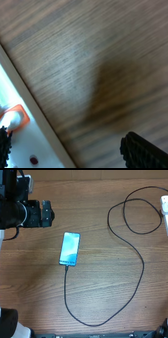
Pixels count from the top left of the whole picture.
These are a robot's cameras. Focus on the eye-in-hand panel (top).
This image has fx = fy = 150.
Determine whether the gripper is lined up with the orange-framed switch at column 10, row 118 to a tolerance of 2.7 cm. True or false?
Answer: False.
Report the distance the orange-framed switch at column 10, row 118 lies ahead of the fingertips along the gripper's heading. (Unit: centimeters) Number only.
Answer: 1.3
